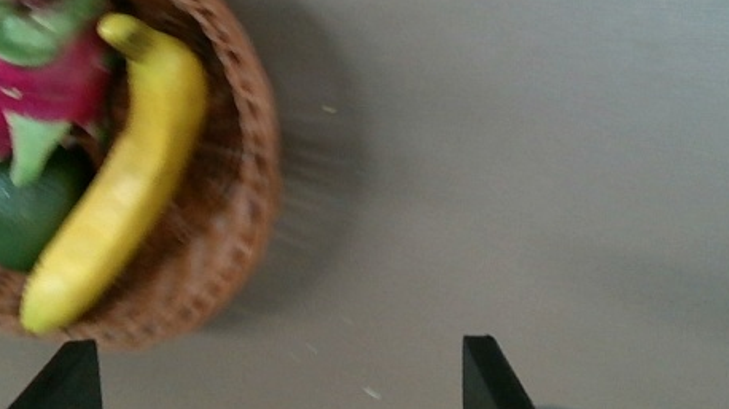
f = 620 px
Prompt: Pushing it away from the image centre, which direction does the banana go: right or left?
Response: left

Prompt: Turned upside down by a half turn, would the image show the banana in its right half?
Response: yes

